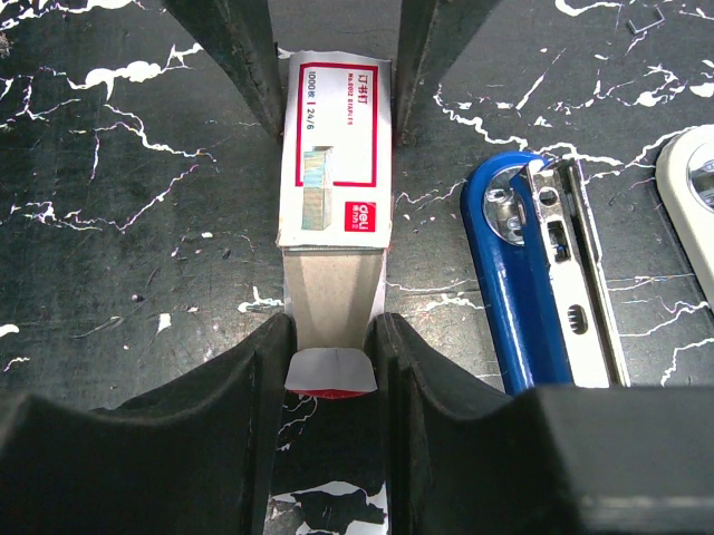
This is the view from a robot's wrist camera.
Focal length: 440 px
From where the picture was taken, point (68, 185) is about 162 millimeters away.
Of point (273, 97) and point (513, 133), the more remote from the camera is point (513, 133).
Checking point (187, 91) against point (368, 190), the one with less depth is point (368, 190).
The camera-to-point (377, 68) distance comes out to 148 millimeters.
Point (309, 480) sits 147 millimeters from the camera.
